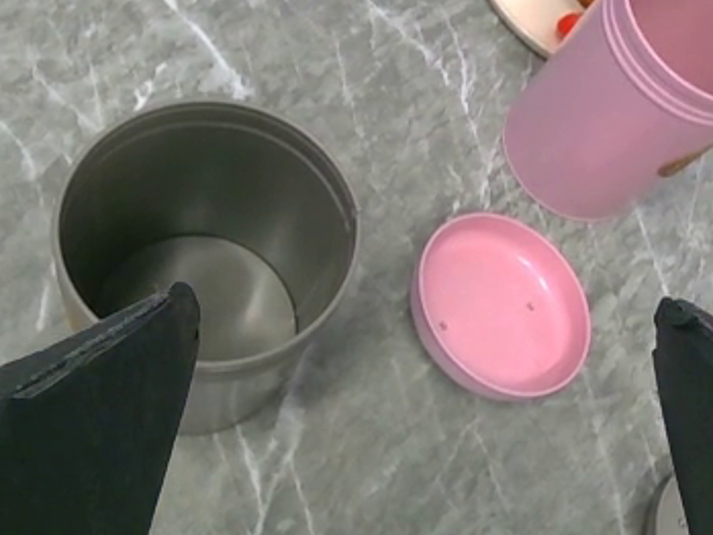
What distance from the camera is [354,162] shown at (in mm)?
489

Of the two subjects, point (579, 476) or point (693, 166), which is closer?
point (579, 476)

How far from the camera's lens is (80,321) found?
0.963 ft

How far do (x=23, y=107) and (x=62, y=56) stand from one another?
39 mm

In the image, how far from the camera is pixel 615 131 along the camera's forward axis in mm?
421

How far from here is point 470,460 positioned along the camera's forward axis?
44.5 cm

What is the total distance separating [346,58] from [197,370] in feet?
0.962

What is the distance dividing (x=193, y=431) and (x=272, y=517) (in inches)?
2.32

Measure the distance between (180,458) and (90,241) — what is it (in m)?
0.124

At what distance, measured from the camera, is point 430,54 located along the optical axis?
527mm

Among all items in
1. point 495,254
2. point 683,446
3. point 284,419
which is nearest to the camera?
point 683,446

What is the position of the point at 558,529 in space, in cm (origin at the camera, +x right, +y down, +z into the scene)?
(11.3, 14.6, 44.3)

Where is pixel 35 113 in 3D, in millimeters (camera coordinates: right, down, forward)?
(-173, -85, 454)

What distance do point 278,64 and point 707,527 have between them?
1.409 feet

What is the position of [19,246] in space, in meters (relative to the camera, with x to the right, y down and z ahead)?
(-0.170, -0.012, 0.429)

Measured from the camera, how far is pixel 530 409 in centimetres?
46.2

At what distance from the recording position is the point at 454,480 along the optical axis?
439 mm

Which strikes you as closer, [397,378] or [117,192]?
[117,192]

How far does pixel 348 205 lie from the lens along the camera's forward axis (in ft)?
1.021

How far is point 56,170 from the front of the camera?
17.56 inches

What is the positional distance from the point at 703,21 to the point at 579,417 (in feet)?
0.790

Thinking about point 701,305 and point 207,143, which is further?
point 701,305

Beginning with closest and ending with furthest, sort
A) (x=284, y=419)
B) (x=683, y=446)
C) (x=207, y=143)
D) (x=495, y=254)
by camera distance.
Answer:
(x=683, y=446) → (x=207, y=143) → (x=284, y=419) → (x=495, y=254)
